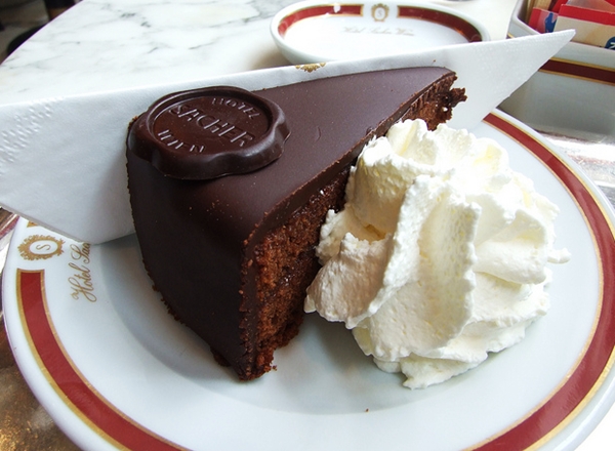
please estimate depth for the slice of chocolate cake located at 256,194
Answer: approximately 171 mm
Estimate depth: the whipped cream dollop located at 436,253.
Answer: approximately 185 mm
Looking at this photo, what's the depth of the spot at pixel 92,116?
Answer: approximately 192 mm
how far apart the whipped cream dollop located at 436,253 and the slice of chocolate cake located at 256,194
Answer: approximately 52 mm
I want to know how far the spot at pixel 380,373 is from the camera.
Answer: approximately 193 mm
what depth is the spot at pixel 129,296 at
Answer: approximately 206 mm
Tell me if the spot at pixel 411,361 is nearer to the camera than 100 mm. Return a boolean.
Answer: false
